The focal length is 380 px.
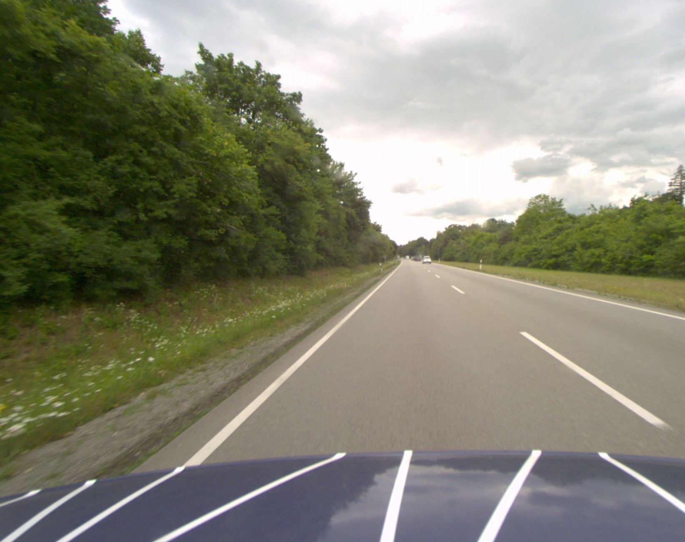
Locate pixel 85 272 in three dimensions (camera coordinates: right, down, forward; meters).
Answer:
(-5.03, 0.02, 8.75)

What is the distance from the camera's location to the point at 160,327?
997cm

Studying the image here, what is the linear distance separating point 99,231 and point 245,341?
14.3 feet

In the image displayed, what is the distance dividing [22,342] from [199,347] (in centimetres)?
273

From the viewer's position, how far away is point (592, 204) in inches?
1712

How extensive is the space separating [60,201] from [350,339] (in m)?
6.57

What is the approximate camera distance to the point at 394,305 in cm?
1284

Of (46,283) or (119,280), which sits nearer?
(46,283)

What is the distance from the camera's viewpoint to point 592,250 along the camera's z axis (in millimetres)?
31688

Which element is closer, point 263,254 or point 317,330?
point 317,330

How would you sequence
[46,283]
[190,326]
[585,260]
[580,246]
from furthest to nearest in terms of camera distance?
[580,246], [585,260], [190,326], [46,283]

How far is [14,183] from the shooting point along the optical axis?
735cm

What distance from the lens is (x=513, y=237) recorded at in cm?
6707

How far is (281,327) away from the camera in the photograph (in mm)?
9762

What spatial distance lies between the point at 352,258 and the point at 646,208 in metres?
28.5

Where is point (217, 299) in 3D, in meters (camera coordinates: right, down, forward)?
(-3.71, 0.86, 12.82)

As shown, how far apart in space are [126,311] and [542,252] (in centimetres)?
4558

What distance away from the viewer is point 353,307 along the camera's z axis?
42.3 ft

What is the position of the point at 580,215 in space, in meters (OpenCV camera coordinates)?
(30.66, -7.13, 43.99)

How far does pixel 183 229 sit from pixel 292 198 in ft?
34.3

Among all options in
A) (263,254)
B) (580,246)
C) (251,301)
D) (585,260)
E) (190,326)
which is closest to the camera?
(190,326)

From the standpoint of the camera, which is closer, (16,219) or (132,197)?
(16,219)

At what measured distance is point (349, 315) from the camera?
11.4 m
